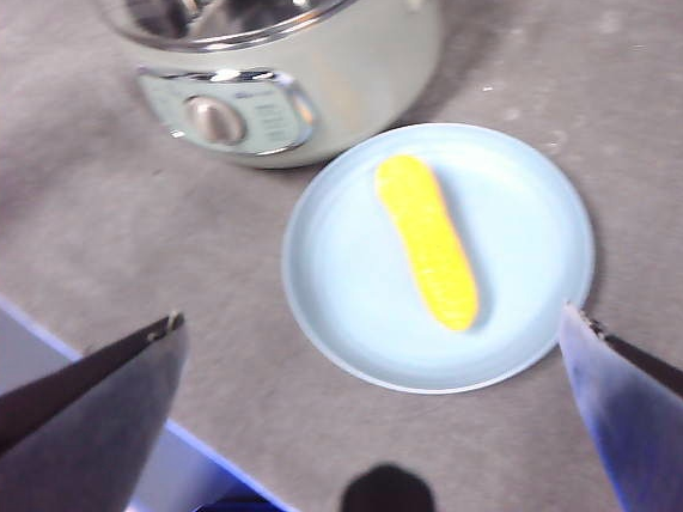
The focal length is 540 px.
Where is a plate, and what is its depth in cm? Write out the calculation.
Pixel: (519, 215)
Edge pixels: (282, 258), (593, 258)
Apparent size = 593 − 282 = 311 px
Actual size ≈ 20.1 cm
Distance = focal length × actual size / apparent size = 540 × 20.1 / 311 = 34.9 cm
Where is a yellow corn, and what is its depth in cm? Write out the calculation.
Pixel: (408, 189)
Edge pixels: (407, 251), (456, 231)
Apparent size = √((456 − 407)² + (251 − 231)²) = 53 px
Actual size ≈ 3.5 cm
Distance = focal length × actual size / apparent size = 540 × 3.5 / 53 = 35.7 cm
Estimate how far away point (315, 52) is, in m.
0.333
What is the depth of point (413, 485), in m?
0.301
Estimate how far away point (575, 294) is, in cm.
32.4
